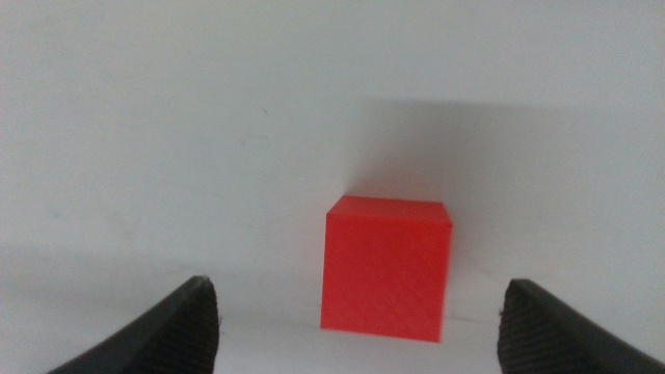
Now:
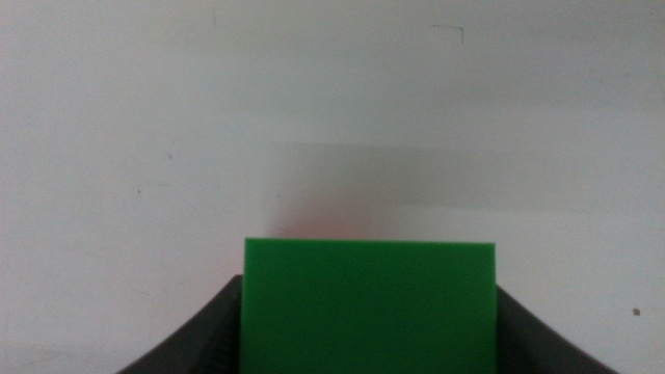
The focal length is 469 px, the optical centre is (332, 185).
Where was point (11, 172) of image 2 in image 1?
[145, 124]
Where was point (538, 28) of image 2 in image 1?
out of view
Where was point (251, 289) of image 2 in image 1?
on the gripper
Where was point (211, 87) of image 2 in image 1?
[301, 50]
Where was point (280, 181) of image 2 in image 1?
[360, 137]
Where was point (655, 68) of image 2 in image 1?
out of view
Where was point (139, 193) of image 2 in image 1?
[243, 144]
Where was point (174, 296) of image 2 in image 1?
[272, 229]
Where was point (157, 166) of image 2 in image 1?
[256, 121]
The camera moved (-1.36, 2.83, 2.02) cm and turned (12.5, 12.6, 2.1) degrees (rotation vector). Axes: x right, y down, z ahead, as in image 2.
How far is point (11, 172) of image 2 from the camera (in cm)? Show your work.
Same point in image 1: (145, 124)
Lens distortion: small
With the camera's turn undone = (145, 124) rotated by (-12.5, -12.6, -2.1) degrees = (12, 236)
Shift in y = 236 − 172 = 64 px
Pixels from centre = 236 − 185 = 51 px
Depth = (focal length × move down − pixels from centre × move ahead) ÷ shift = (469 × 2.83 − 51 × 2.02) ÷ 64 = (1327.27 − 103.02) ÷ 64 = 1224.25 ÷ 64 = 19.1 cm
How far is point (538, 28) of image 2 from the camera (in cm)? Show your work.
Same point in image 1: out of view, so can't triangulate
Depth by eye ≈ 22.1 cm
